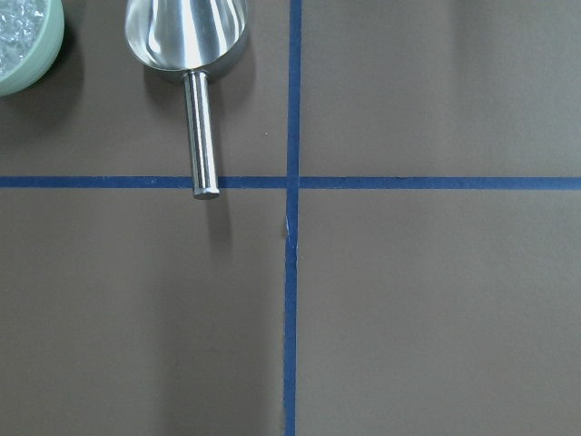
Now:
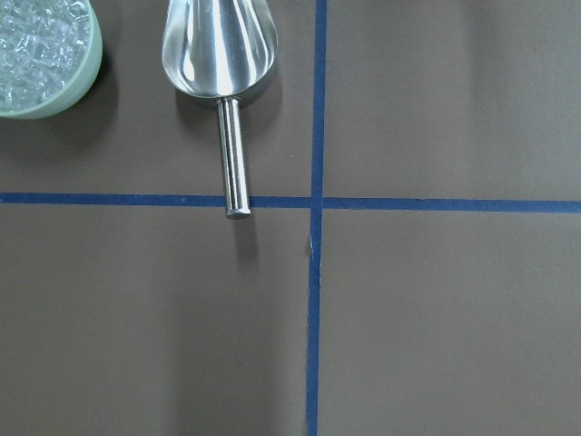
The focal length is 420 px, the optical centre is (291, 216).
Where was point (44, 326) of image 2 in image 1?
[10, 315]
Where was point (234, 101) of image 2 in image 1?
[202, 74]
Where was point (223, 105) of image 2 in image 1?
[190, 79]
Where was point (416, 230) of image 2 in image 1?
[396, 209]
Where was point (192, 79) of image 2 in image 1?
[157, 52]
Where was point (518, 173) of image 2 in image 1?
[503, 148]
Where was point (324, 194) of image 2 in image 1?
[300, 174]
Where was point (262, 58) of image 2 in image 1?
[232, 28]
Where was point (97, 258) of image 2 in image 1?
[64, 243]
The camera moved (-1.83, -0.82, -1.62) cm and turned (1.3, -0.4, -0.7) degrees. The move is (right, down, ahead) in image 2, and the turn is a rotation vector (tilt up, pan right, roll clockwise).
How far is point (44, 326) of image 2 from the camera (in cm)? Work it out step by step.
Match in image 1: (10, 315)
Lens distortion: small
Corrected for the turn = (10, 315) rotated by (-1.3, 0.4, 0.7) degrees = (11, 321)
Disparity in x = 11 - 44 = -33 px
Pixels from centre = 11 - 291 = -280 px
Depth = (focal length * move right - pixels from centre * move ahead) / disparity = (420 * (-1.83) - (-280) * (-1.62)) / (-33) = (-768.6 - 453.6) / (-33) = -1222.2 / (-33) = 37.0 cm
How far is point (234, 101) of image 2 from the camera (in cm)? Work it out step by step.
Match in image 1: (202, 74)
Lens distortion: small
Corrected for the turn = (202, 74) rotated by (-1.3, 0.4, 0.7) degrees = (207, 84)
Disparity in x = 207 - 234 = -27 px
Pixels from centre = 207 - 291 = -84 px
Depth = (focal length * move right - pixels from centre * move ahead) / disparity = (420 * (-1.83) - (-84) * (-1.62)) / (-27) = (-768.6 - 136.08) / (-27) = -904.68 / (-27) = 33.5 cm
